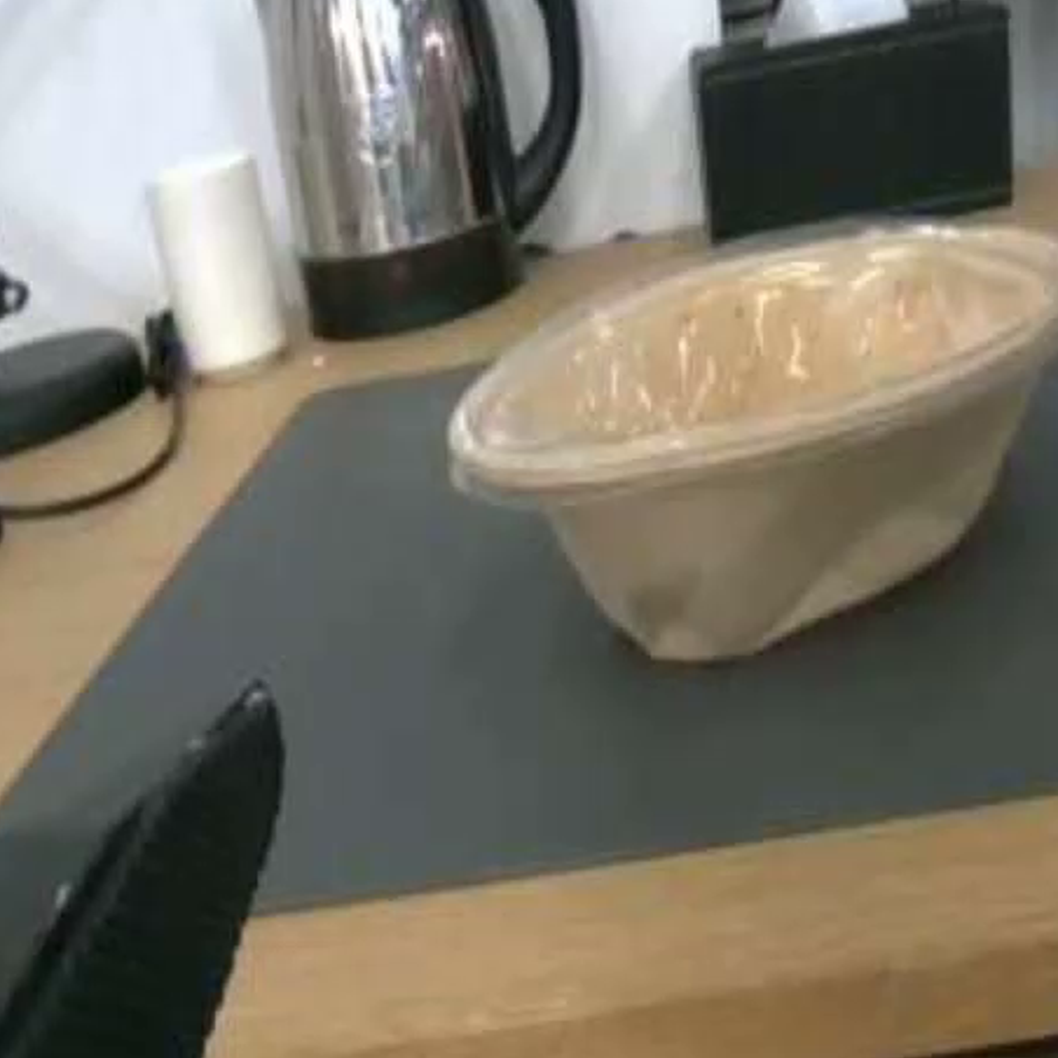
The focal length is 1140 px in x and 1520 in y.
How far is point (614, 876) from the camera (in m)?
0.272
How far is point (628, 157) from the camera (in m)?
0.838
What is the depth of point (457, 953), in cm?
26.1
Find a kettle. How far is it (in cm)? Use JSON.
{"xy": [413, 195], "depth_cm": 71.2}
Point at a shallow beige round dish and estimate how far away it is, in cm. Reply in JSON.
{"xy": [764, 436], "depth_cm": 27.9}
